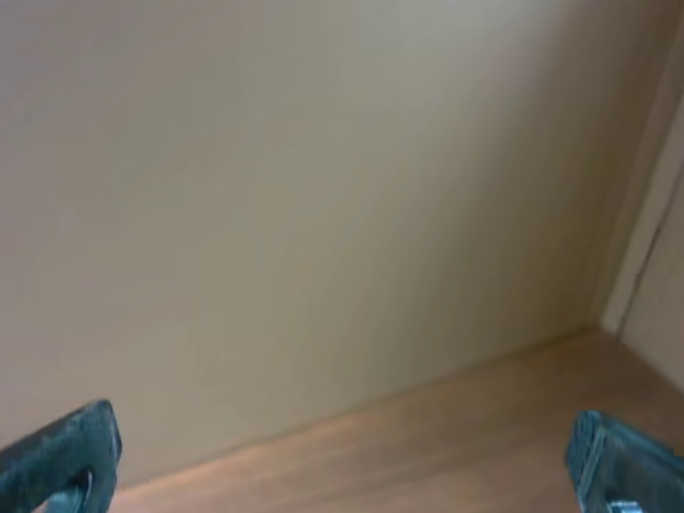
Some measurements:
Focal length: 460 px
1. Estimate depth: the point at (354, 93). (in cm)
40.7
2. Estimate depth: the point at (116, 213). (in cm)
40.2
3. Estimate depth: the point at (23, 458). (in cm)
6.9
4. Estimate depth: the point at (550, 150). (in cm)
51.4
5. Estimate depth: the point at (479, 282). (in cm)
59.5
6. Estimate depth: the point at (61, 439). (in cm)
7.7
